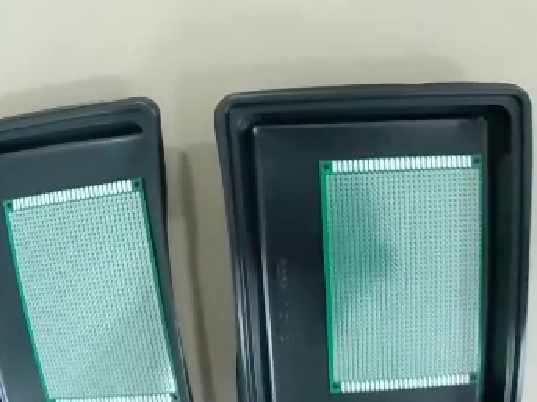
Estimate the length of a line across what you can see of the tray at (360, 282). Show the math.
Real size ≈ 13.4 cm
Edge pixels: (235, 289), (526, 274)
Size in pixels = √((526 - 235)² + (289 - 274)²) = 291 px
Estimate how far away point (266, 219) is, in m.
0.271
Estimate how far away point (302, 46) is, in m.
0.254
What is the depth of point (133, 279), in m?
0.279
